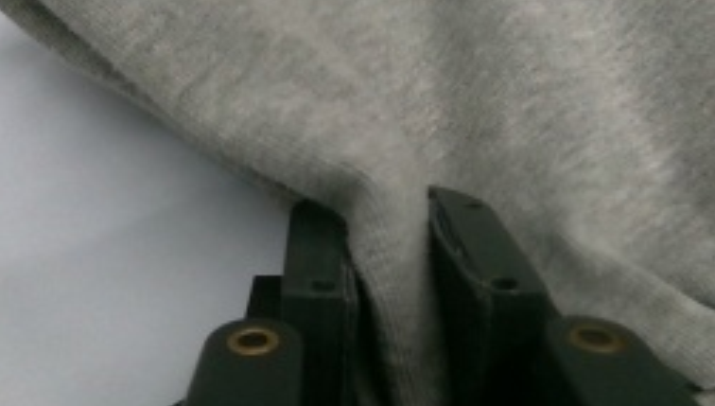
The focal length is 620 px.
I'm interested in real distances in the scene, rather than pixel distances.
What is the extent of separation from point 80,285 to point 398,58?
6.5 cm

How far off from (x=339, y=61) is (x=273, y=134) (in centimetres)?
2.0

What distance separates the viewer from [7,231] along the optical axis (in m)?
0.102

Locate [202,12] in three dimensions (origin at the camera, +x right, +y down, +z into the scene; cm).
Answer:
(-2.2, -2.7, 8.6)

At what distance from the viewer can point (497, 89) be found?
0.308 ft

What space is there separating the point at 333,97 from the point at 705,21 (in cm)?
6.2

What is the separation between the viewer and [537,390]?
69mm

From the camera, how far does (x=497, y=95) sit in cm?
9.4

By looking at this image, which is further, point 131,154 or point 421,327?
point 131,154

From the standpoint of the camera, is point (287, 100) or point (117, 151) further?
point (117, 151)

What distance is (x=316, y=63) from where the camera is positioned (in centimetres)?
8.9

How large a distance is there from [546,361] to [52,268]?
0.080 metres

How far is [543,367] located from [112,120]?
0.087 meters

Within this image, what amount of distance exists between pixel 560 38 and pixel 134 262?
0.080m

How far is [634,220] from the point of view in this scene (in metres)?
0.088

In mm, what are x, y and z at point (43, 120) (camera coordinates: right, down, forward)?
(-58, -15, 110)

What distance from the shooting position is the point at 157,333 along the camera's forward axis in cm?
10.3

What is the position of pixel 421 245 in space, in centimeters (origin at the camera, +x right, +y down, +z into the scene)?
(0.8, 0.6, 8.1)

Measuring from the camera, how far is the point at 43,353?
97 mm

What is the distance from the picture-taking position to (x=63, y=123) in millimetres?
111
